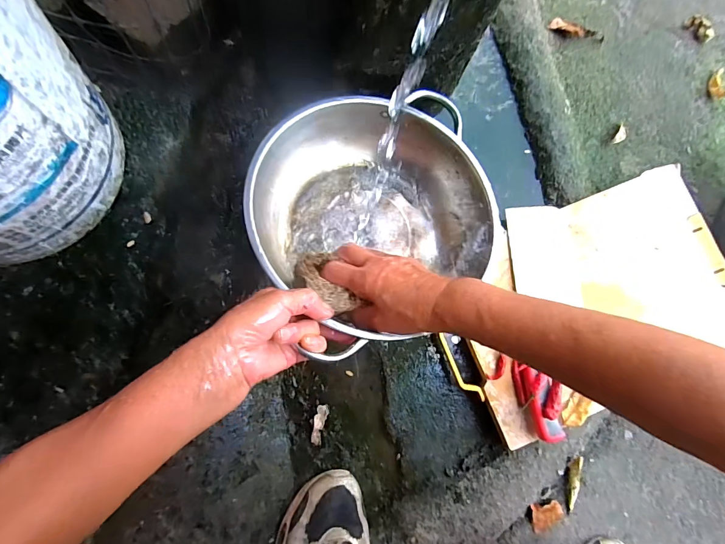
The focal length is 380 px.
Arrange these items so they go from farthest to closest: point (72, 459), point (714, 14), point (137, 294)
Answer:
point (714, 14), point (137, 294), point (72, 459)

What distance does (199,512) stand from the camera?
399 mm

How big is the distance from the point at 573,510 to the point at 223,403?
1.656 ft

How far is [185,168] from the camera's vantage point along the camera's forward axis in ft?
1.545

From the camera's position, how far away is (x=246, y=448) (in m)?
0.432

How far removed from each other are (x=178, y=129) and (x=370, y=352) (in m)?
0.387

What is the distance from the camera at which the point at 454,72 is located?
17.69 inches

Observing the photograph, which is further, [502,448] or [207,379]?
[502,448]

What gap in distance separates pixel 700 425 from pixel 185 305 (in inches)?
17.39

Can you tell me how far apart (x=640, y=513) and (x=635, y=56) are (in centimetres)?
69.9

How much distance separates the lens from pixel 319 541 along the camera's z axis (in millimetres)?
416

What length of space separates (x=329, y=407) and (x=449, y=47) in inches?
17.46

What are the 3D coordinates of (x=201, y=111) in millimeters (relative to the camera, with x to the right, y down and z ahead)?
(-209, -209, 488)

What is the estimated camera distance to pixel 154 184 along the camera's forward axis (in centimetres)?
47.8

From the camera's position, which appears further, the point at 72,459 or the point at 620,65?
the point at 620,65

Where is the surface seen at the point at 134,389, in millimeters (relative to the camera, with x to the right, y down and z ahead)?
(-157, 81, 259)

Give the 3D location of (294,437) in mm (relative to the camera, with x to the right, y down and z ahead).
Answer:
(-86, 210, 477)

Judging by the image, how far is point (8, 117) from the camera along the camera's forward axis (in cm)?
27.6

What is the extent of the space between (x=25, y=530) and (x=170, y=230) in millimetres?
318

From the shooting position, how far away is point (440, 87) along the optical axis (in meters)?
0.461

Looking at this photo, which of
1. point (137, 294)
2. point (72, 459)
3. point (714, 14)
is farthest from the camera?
point (714, 14)

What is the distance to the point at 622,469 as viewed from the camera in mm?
528

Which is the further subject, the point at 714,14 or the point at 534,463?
the point at 714,14
